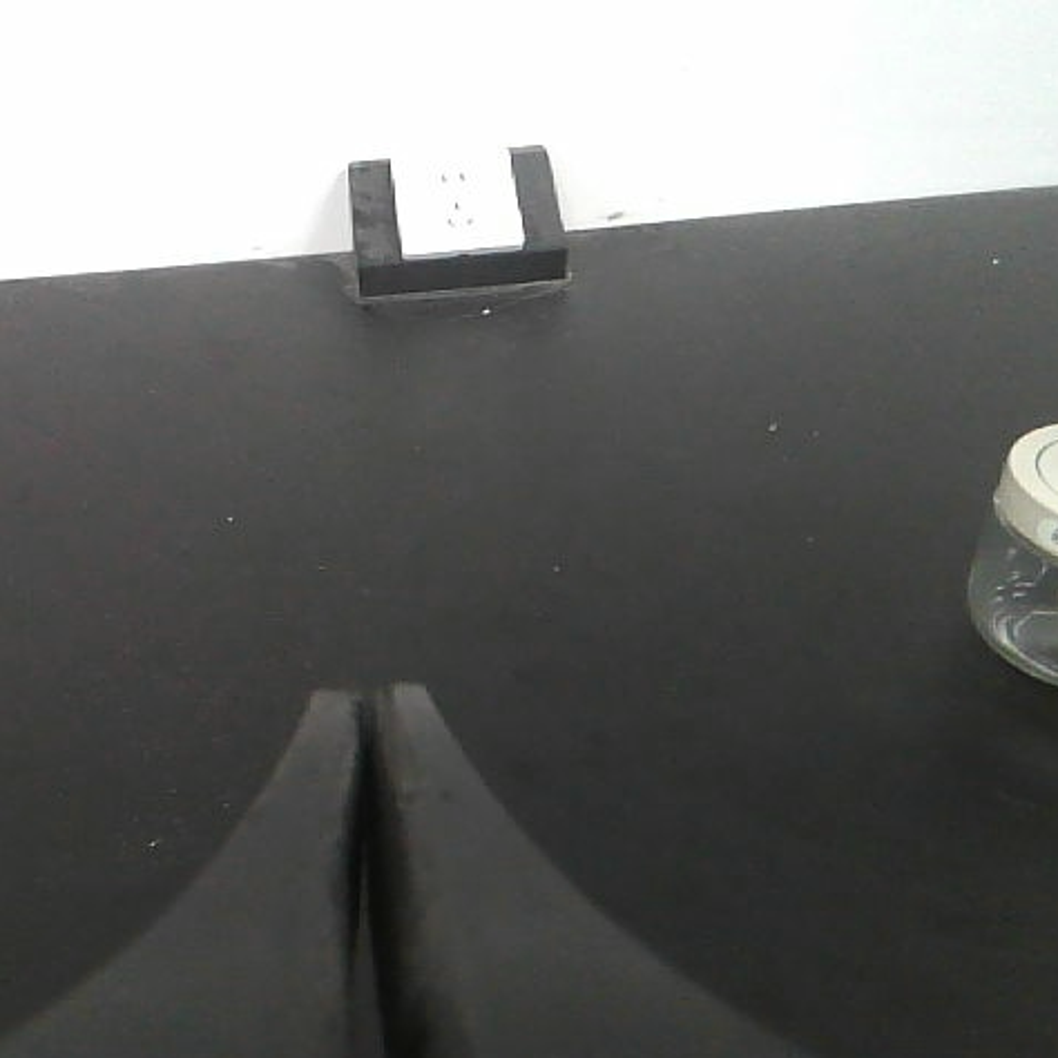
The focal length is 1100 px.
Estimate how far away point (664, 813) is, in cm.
38.3
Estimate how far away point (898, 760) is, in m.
0.40
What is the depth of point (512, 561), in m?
0.51
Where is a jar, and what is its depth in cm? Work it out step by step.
Position in the image: (1039, 570)
Edges: (1036, 429), (1036, 675)
Size in pixels = 675 - 429 = 246 px
Real size ≈ 9.3 cm
Depth = focal length × real size / size in pixels = 1100 × 9.3 / 246 = 41.6 cm
